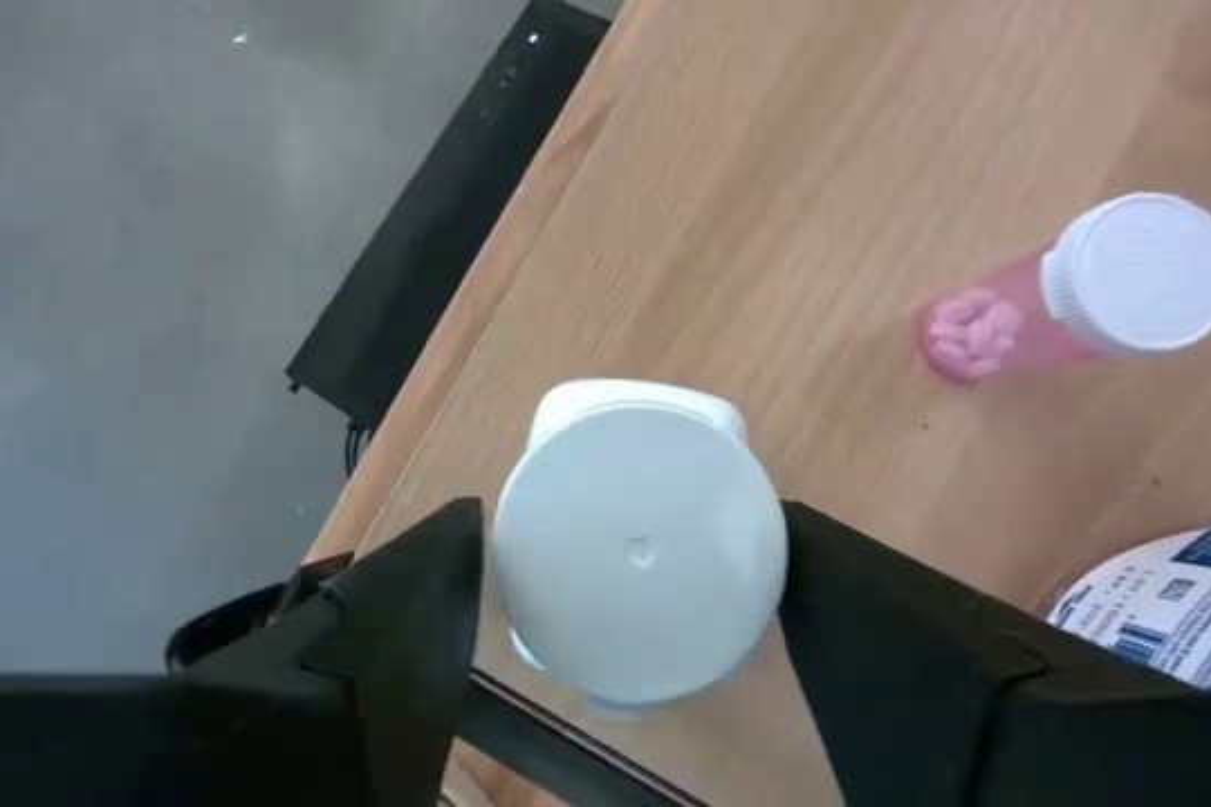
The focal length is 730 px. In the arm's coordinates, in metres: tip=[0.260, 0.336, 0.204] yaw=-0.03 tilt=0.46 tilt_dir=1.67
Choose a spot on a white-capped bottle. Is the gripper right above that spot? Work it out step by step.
White-capped bottle: pixel (638, 563)
Where the gripper would land: (641, 535)
Gap right in the image ≈ -0.001 m
Gap up in the image ≈ -0.002 m
Image right, in the arm's axes = (cos(yaw), sin(yaw)) = (cos(-0.03), sin(-0.03)) = (1.000, -0.030)
Image up, in the arm's axes = (-sin(yaw), cos(yaw)) = (0.030, 1.000)
Move = gap right × image right + gap up × image up = -0.001 × (1.000, -0.030) + (-0.002) × (0.030, 1.000) = (-0.001, -0.002) m
New position = tip + move = (0.260, 0.336) + (-0.001, -0.002) = (0.259, 0.334) m
Distance to move = √((-0.001)² + (-0.002)²) = 0.002 m
Lined up (within 0.02 m)? 0.002 < 0.02, so yes
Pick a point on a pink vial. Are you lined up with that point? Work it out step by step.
Pink vial: pixel (1075, 294)
Where the gripper would land: (641, 535)
Gap right in the image ≈ 0.072 m
Gap up in the image ≈ 0.037 m
Image right, in the arm's axes = (cos(yaw), sin(yaw)) = (cos(-0.03), sin(-0.03)) = (1.000, -0.030)
Image up, in the arm's axes = (-sin(yaw), cos(yaw)) = (0.030, 1.000)
Move = gap right × image right + gap up × image up = 0.072 × (1.000, -0.030) + 0.037 × (0.030, 1.000) = (0.073, 0.035) m
New position = tip + move = (0.260, 0.336) + (0.073, 0.035) = (0.333, 0.371) m
Distance to move = √(0.073² + 0.035²) = 0.081 m
Lined up (within 0.02 m)? 0.081 ≥ 0.02, so no
